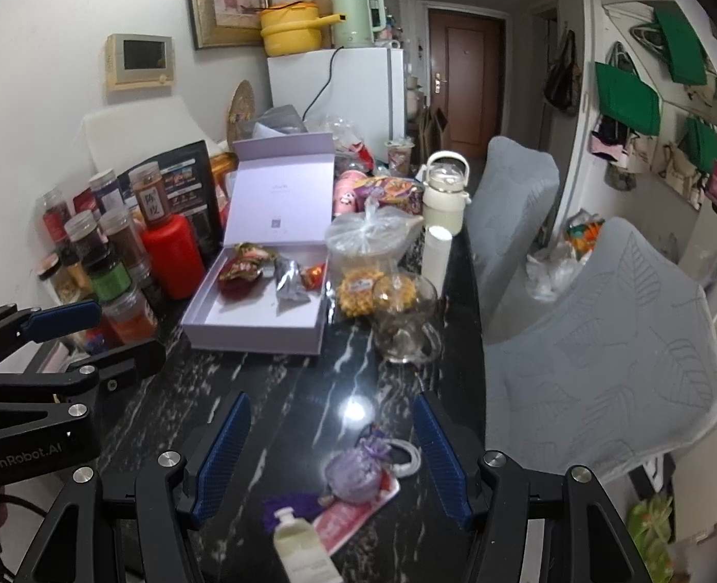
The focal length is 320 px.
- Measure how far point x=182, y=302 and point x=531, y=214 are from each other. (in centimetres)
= 76.2
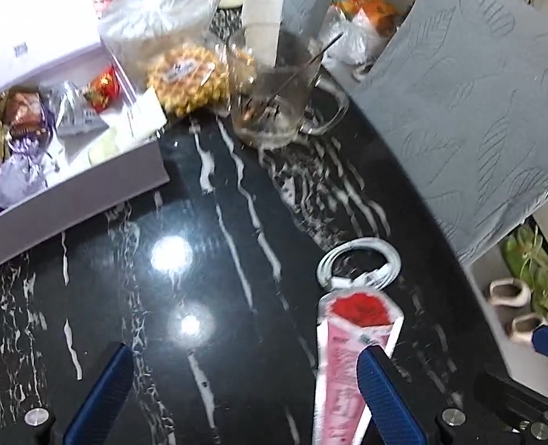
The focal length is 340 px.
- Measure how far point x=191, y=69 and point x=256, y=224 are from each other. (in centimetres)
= 19.1
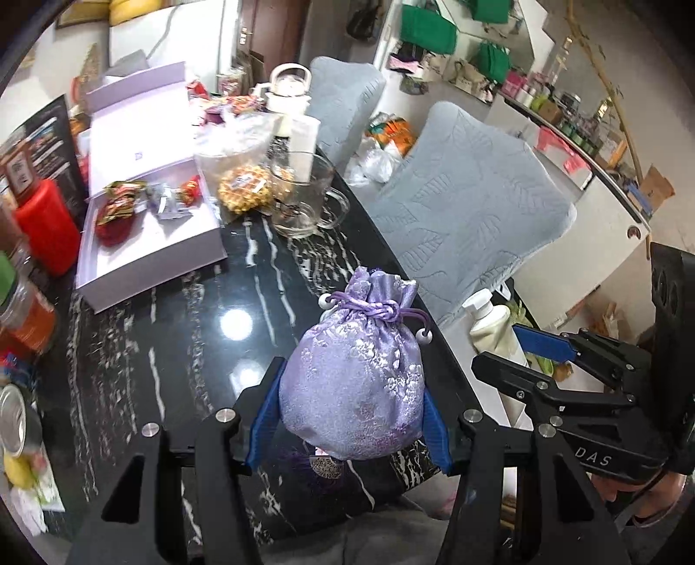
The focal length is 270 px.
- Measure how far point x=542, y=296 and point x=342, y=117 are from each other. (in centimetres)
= 146.5
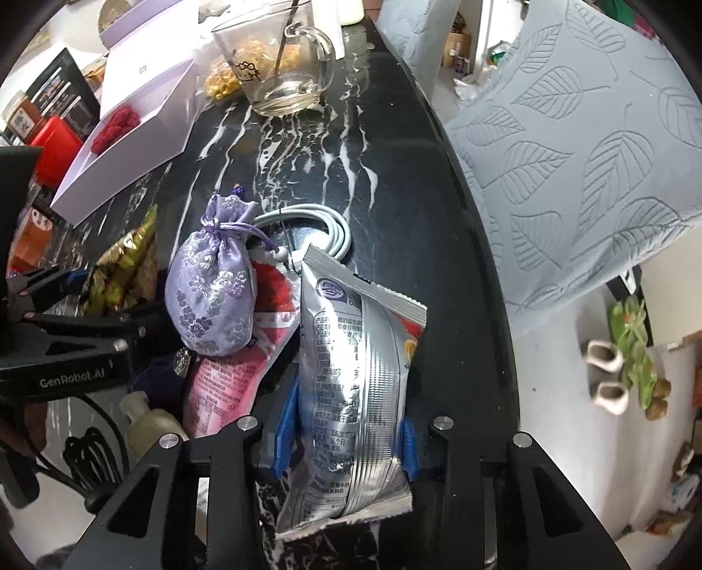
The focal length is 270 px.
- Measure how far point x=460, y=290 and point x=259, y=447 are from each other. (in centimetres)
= 12.3
